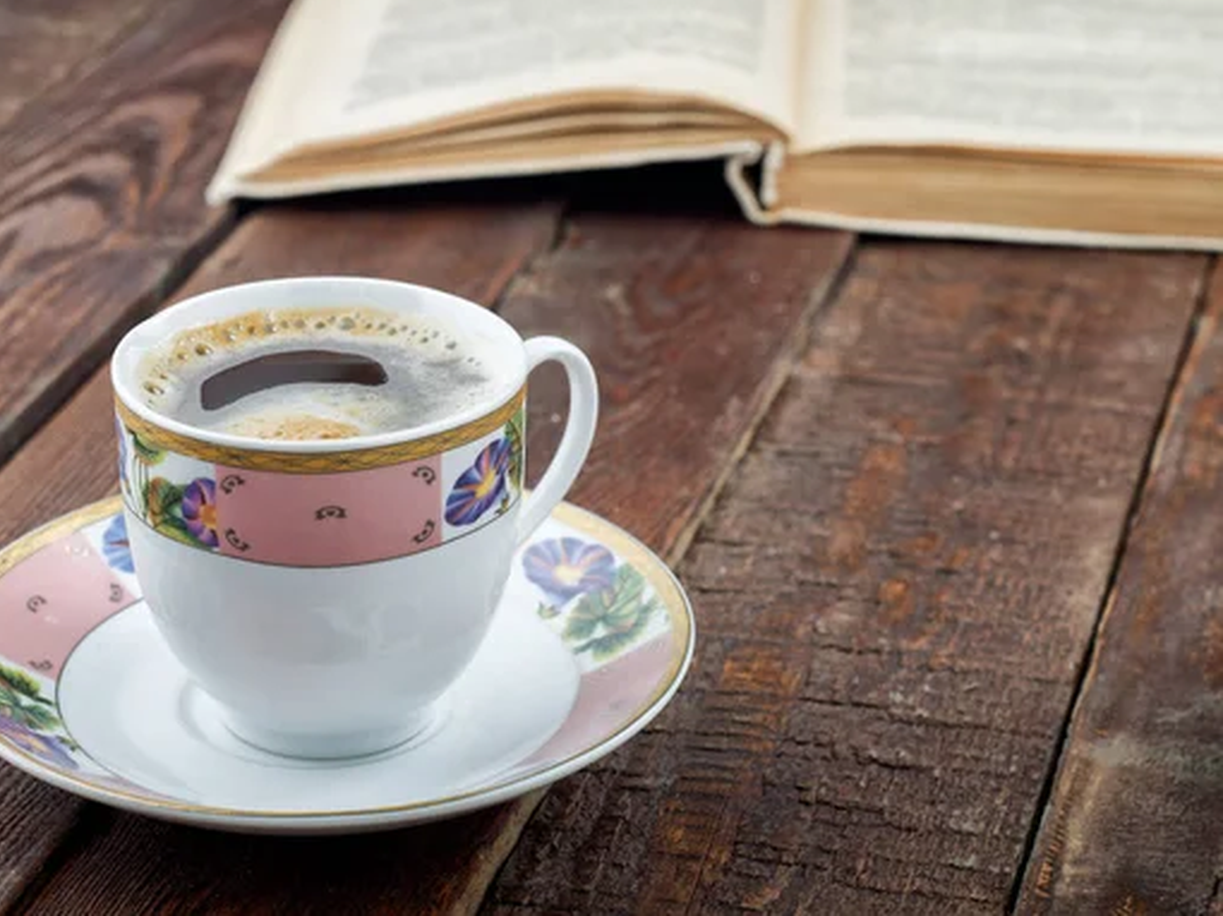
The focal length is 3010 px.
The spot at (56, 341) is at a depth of 75.8cm.
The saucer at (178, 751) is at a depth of 55.8cm.
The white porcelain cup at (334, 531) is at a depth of 53.0cm.
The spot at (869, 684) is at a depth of 60.8cm.
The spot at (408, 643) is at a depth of 54.8cm.
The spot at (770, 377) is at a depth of 75.2cm.
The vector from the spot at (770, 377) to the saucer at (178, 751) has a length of 24.4cm.
